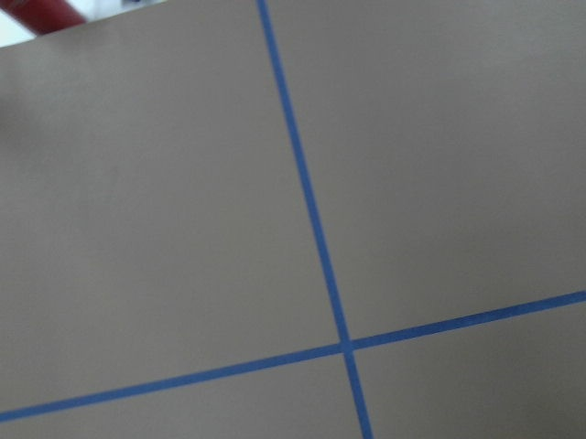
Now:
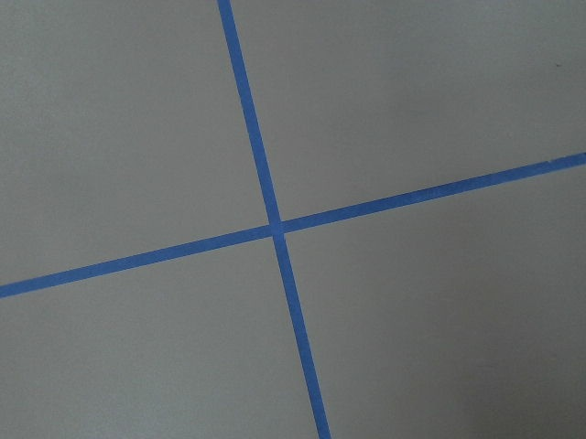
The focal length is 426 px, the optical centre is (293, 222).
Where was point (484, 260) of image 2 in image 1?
[532, 378]
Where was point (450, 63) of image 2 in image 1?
[493, 207]
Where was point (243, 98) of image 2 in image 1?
[318, 236]
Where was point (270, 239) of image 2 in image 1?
[341, 355]
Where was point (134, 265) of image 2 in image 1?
[226, 374]
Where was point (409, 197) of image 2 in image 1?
[462, 320]
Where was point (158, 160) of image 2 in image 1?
[249, 287]
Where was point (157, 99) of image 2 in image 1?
[250, 237]
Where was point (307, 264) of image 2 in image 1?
[373, 378]
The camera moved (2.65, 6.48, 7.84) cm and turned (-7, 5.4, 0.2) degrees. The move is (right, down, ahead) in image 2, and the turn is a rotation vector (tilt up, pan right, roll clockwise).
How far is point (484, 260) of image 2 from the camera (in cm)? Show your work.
Same point in image 1: (532, 378)
Lens distortion: small
Corrected for the turn = (532, 378) rotated by (7, -5.4, -0.2) degrees = (475, 315)
Disparity in y = 315 - 260 = 55 px
Pixels from centre = 315 - 222 = 93 px
Depth = (focal length * move down - pixels from centre * move ahead) / disparity = (426 * 6.48 - 93 * 7.84) / 55 = (2760.48 - 729.12) / 55 = 2031.36 / 55 = 36.9 cm
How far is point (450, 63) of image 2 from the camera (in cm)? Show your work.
Same point in image 1: (493, 207)
Lens distortion: small
Corrected for the turn = (493, 207) rotated by (7, -5.4, -0.2) degrees = (448, 155)
Disparity in y = 155 - 63 = 92 px
Pixels from centre = 155 - 222 = -67 px
Depth = (focal length * move down - pixels from centre * move ahead) / disparity = (426 * 6.48 - (-67) * 7.84) / 92 = (2760.48 - (-525.28)) / 92 = 3285.76 / 92 = 35.7 cm
